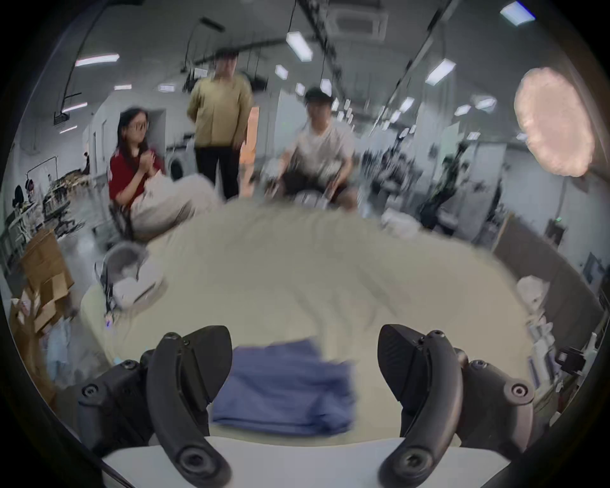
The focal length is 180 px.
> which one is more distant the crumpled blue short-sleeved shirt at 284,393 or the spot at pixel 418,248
spot at pixel 418,248
